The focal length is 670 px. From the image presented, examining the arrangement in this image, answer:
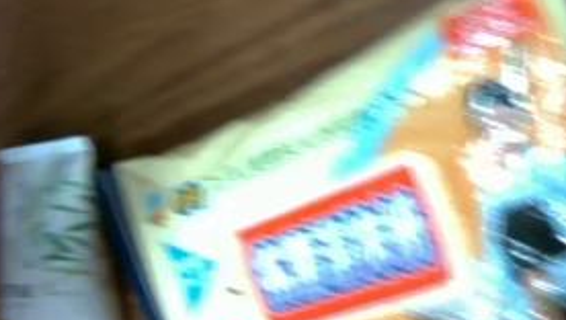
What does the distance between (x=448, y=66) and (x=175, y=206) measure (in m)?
0.133

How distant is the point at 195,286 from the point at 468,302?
11.9 centimetres

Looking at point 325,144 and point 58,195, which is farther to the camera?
point 58,195

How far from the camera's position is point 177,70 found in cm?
31.2

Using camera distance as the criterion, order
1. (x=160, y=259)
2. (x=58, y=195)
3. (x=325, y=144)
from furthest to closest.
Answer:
(x=58, y=195) → (x=160, y=259) → (x=325, y=144)

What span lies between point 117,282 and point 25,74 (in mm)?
120

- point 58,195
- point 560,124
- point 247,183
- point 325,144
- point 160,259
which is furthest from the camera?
point 58,195

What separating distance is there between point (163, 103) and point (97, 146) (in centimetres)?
5.0

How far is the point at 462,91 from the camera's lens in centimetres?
20.5

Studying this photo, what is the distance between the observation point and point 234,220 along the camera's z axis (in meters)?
0.263

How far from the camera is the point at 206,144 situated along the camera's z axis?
10.89 inches

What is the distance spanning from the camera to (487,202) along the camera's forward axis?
0.203 metres

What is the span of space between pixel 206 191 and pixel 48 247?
9.3cm

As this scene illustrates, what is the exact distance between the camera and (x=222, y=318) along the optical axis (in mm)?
279

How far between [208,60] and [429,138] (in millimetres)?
124

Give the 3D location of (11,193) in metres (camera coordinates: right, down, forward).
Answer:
(-0.127, 0.015, 0.350)

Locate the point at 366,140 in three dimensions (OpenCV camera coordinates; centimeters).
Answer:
(2.9, -0.7, 22.6)

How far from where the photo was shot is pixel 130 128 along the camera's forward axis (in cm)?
33.5

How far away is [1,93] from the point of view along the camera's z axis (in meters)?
0.391

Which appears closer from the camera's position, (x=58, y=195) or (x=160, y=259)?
(x=160, y=259)

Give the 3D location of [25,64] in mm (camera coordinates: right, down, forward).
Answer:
(-131, -51, 375)

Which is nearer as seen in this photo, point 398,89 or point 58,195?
point 398,89

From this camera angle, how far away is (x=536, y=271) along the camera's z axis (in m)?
0.198
